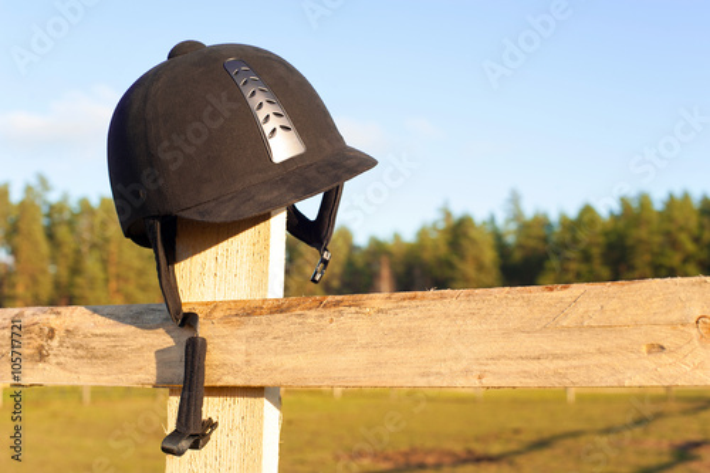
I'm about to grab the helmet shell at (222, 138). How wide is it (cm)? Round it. approximately 22 cm
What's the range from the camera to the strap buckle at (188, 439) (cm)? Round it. approximately 95 cm
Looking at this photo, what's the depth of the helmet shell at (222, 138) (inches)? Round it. approximately 39 in
